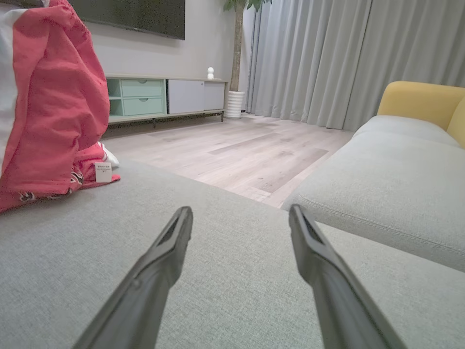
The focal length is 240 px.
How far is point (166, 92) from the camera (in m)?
2.26
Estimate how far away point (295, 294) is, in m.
0.22
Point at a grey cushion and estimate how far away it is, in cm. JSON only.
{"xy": [72, 281], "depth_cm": 21.5}
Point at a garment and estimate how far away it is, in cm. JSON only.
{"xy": [38, 96], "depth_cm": 29.0}
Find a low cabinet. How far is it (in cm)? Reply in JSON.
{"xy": [159, 96], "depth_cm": 221.3}
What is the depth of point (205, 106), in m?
2.76
